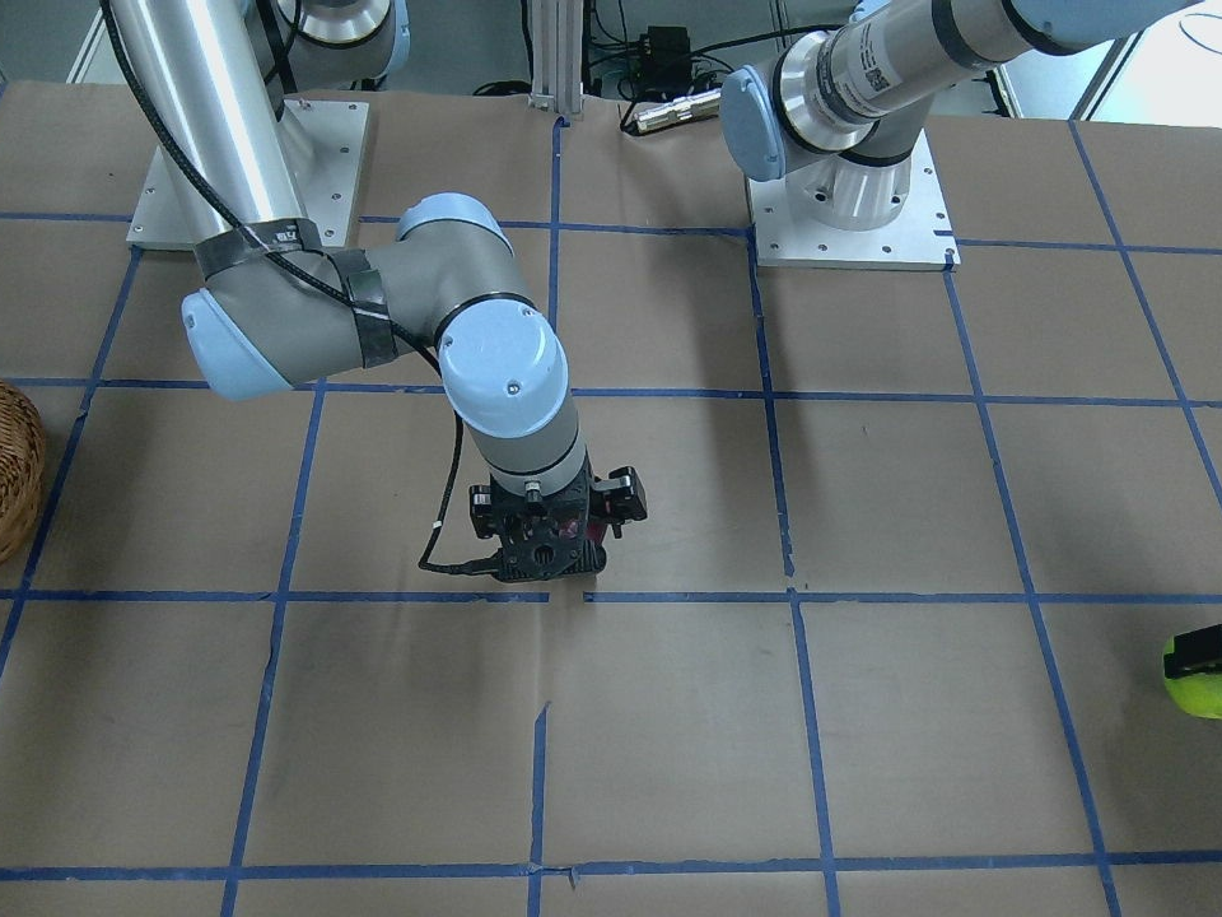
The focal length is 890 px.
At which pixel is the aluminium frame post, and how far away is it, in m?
(555, 26), 1.089 m
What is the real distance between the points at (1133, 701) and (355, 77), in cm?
103.0
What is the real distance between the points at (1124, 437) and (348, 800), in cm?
88.2
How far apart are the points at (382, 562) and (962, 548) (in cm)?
58.1
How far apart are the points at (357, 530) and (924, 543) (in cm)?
57.1
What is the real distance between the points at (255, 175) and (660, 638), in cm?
51.8
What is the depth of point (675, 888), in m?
0.732
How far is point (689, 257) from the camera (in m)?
1.081
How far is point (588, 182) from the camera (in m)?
1.135
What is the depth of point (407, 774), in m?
0.765
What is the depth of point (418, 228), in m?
0.619
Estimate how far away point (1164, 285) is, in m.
1.091
